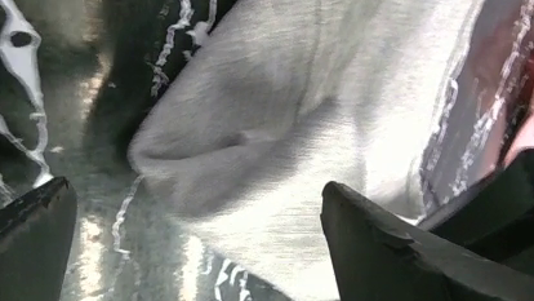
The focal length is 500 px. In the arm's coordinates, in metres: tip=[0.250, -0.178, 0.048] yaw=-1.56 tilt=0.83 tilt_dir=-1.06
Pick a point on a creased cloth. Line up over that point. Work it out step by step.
Creased cloth: pixel (316, 85)
Going straight down, the gripper lands at: (133, 144)
Offset right in the picture ≈ 0.085 m
Offset up in the picture ≈ 0.001 m
Picture right, in the arm's axes = (cos(yaw), sin(yaw)) = (cos(-1.56), sin(-1.56)) = (0.011, -1.000)
Picture up, in the arm's axes = (-sin(yaw), cos(yaw)) = (1.000, 0.011)
Move = offset right * picture right + offset up * picture up = 0.085 * (0.011, -1.000) + 0.001 * (1.000, 0.011) = (0.002, -0.085) m
Target = tip + move = (0.250, -0.178) + (0.002, -0.085) = (0.252, -0.263) m
Distance to move = sqrt(0.002^2 + (-0.085)^2) = 0.085 m
Lined up to begin with (within 0.02 m)? 0.085 >= 0.02, so no
